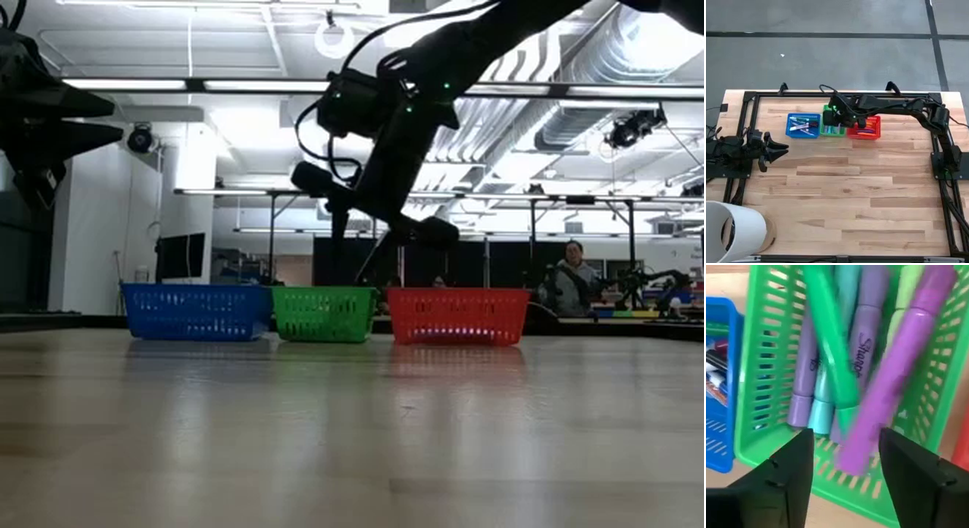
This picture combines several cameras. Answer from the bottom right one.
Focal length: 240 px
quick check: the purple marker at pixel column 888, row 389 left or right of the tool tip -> right
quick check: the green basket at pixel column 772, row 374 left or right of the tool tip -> left
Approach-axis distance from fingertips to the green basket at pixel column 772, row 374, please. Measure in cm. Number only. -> 5.9
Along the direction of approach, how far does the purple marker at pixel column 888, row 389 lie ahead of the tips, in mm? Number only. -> 24
